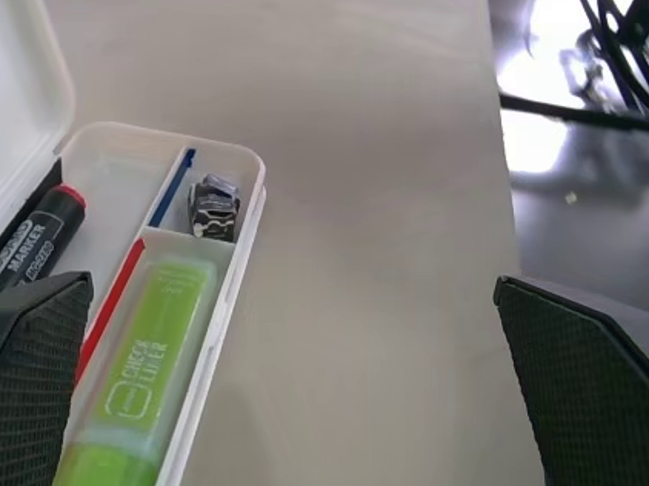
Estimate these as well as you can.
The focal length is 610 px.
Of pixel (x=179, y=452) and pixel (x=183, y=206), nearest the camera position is pixel (x=179, y=452).
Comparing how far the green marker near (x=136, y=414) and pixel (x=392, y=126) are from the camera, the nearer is the green marker near (x=136, y=414).
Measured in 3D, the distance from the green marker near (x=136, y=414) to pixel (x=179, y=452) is 1.6 cm.
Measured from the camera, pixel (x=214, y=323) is 18.7 cm away.
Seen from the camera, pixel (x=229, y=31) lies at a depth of 35.6 cm.
